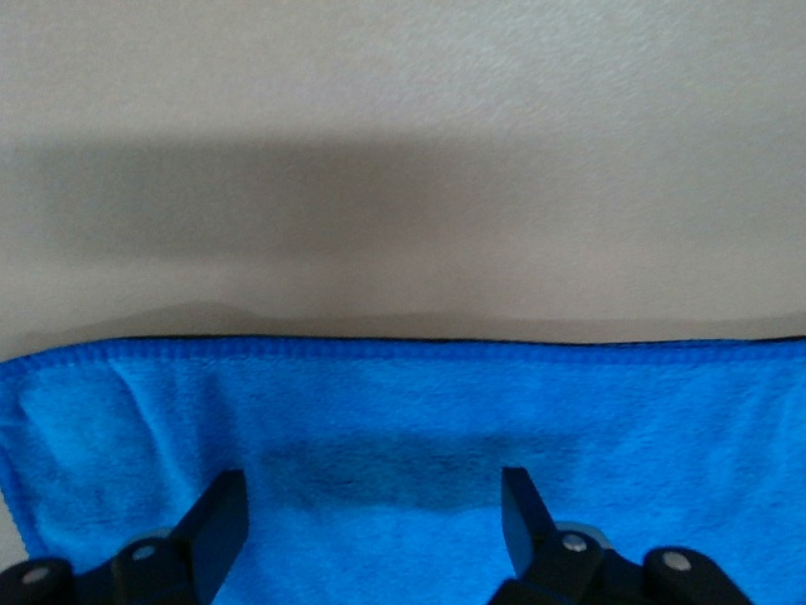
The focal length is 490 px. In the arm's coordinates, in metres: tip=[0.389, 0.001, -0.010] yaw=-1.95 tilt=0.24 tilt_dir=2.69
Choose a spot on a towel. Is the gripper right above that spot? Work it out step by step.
Towel: pixel (370, 446)
Spot straight below the gripper: (373, 482)
Offset right in the picture ~ -0.001 m
Offset up in the picture ~ 0.016 m
Picture right, in the arm's axes = (cos(yaw), sin(yaw)) = (cos(-1.95), sin(-1.95)) = (-0.370, -0.929)
Picture up, in the arm's axes = (-sin(yaw), cos(yaw)) = (0.929, -0.370)
Move = offset right * picture right + offset up * picture up = -0.001 * (-0.370, -0.929) + 0.016 * (0.929, -0.370) = (0.015, -0.005) m
Goal = tip + move = (0.389, 0.001) + (0.015, -0.005) = (0.404, -0.004) m
Length of the move = sqrt(0.015**2 + (-0.005)**2) = 0.016 m
Lined up (within 0.02 m)? 0.016 < 0.02, so yes
